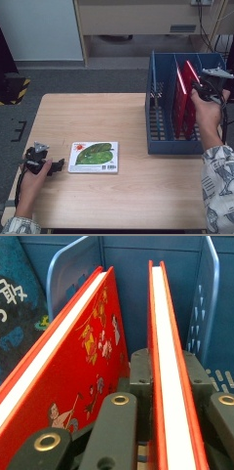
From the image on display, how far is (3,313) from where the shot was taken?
0.565 ft

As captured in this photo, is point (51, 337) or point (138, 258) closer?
point (51, 337)

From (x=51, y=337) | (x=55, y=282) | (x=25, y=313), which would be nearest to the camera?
(x=51, y=337)

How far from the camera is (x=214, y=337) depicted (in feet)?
0.65

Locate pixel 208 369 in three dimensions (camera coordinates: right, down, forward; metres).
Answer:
(0.102, 0.018, 0.227)

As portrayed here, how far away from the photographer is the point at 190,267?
6.47 inches

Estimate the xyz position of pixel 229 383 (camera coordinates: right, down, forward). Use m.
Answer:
(0.132, 0.036, 0.233)

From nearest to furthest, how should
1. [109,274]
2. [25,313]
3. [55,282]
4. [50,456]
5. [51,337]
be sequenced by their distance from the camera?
[50,456] < [51,337] < [55,282] < [109,274] < [25,313]

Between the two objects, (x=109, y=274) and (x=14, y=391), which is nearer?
(x=14, y=391)

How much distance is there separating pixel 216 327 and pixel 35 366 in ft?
0.56

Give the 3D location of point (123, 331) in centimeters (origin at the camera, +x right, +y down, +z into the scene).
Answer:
(0.7, -2.3, 21.8)

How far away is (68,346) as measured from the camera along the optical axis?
0.09 meters

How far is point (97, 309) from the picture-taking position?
0.457 feet

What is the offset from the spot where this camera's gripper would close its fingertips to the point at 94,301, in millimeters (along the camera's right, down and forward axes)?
(-36, -38, 23)

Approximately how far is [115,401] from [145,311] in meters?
0.15

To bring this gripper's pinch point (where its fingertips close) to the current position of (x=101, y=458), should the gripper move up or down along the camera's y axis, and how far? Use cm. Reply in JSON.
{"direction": "down", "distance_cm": 1.7}

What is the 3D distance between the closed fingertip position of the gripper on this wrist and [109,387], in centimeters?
6.5

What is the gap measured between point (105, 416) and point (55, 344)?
0.117 feet

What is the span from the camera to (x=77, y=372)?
0.369 feet

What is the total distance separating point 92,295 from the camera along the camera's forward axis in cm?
13.2

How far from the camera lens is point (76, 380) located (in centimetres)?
11.1

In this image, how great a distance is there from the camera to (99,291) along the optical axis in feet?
0.47

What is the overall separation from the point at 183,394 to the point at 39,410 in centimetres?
4.6

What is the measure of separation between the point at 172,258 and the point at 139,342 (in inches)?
3.59

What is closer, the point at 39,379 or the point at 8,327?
the point at 39,379

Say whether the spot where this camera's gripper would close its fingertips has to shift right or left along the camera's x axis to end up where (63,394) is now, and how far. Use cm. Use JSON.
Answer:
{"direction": "left", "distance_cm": 4.6}

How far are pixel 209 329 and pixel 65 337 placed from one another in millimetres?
66
